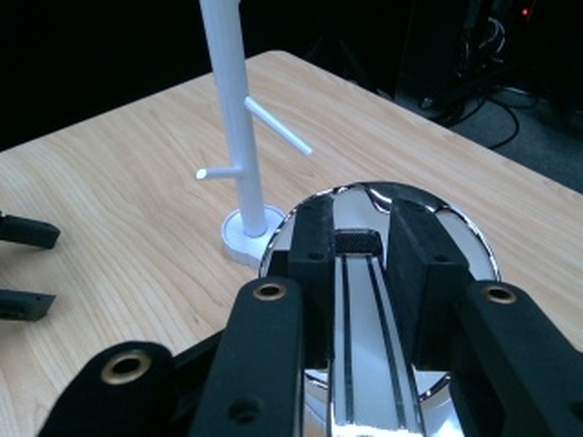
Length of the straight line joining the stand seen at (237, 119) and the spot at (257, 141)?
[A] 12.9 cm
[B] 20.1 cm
[B]
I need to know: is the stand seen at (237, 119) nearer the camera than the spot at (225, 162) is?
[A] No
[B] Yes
[B]
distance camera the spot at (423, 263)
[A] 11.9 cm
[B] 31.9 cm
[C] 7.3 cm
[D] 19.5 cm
[C]
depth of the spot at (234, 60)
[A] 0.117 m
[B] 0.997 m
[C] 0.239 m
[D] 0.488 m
[C]
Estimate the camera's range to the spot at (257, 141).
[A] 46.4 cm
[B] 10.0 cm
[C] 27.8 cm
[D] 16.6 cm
[A]
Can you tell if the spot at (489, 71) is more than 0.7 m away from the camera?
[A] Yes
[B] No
[A]
